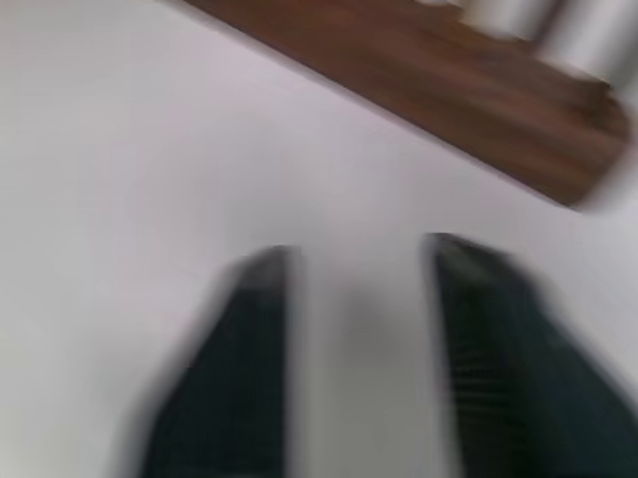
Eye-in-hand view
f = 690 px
Input: I'd like the distance from the camera to the spot at pixel x=472, y=394. (in cm)
Output: 8.1 centimetres.
Input: Tell me the distance between the camera and the spot at pixel x=463, y=62. (in cm)
Output: 15.0 centimetres.
Input: What distance is the spot at pixel x=425, y=114 from the camera at? (in cm)
Output: 15.7 centimetres.
Input: I'd like the distance from the camera to the spot at pixel x=607, y=193. (in cm)
Output: 15.5 centimetres.
Input: distance camera the spot at pixel x=205, y=331
(in cm)
Output: 7.8 centimetres.
Input: How far does the spot at pixel x=353, y=81 lie from the point of view of this shot? (in cm)
Output: 16.1 centimetres.
